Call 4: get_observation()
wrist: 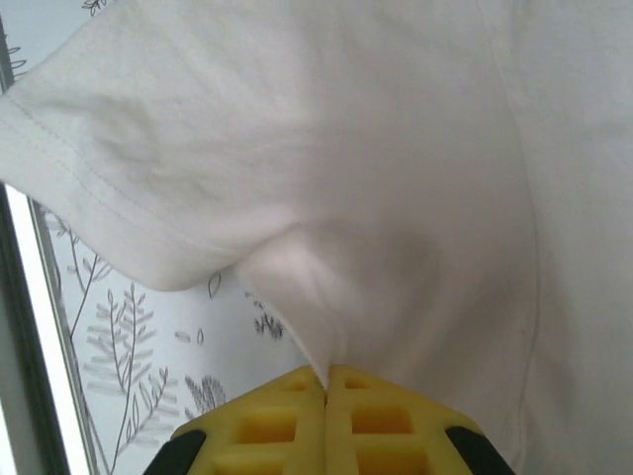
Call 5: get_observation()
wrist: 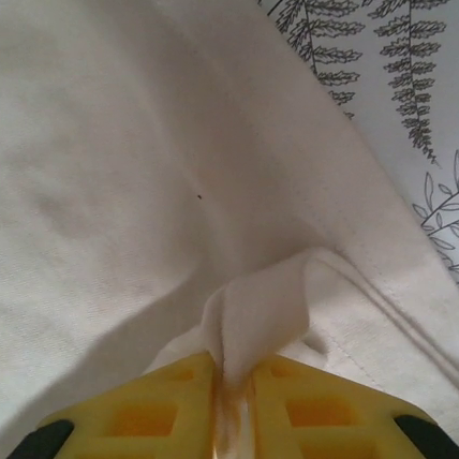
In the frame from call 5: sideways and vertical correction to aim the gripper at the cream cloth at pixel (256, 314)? Right by 6 mm, up by 9 mm.
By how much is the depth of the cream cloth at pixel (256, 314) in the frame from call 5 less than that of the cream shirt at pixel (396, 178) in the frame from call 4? 42 mm.
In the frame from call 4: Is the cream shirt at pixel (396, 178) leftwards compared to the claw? Nope.
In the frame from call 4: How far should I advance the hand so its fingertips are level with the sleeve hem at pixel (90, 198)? 41 mm.
